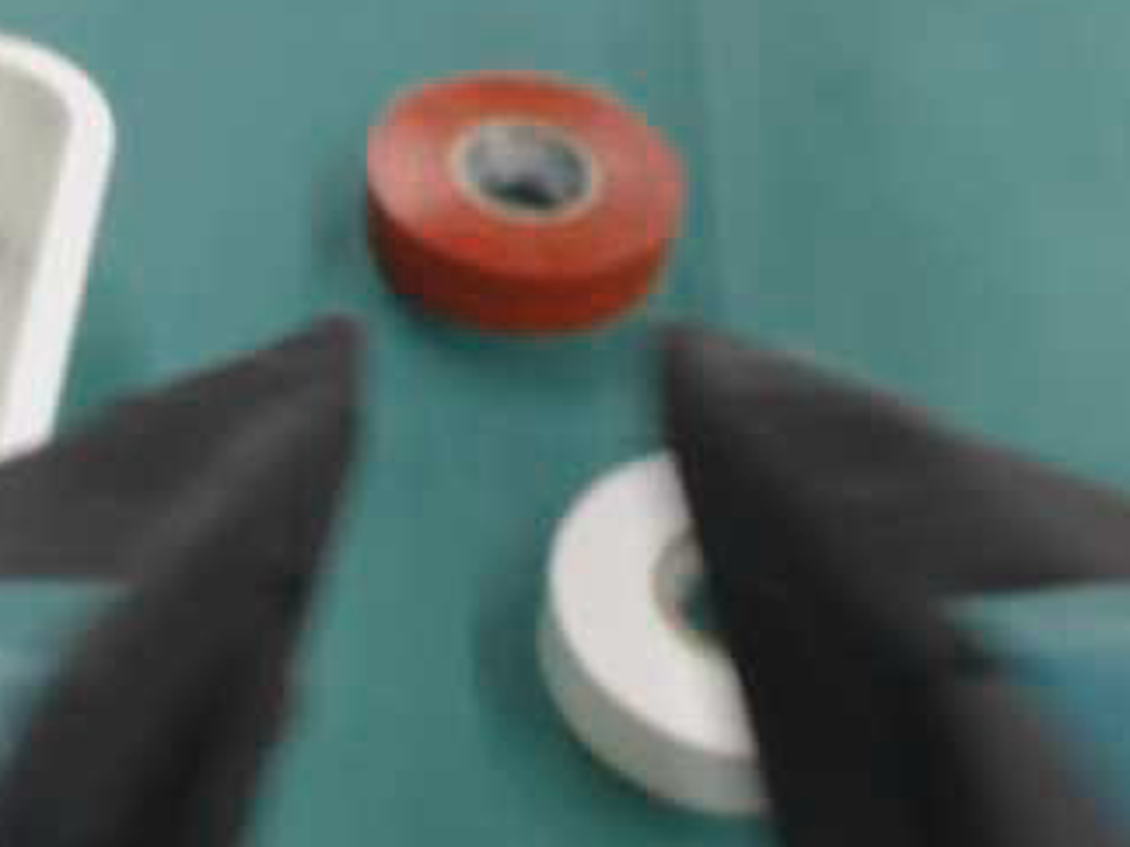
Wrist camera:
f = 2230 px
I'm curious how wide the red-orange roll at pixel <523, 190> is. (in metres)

Probably around 0.071 m.

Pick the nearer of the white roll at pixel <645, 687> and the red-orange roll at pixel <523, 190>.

The closer one is the white roll.

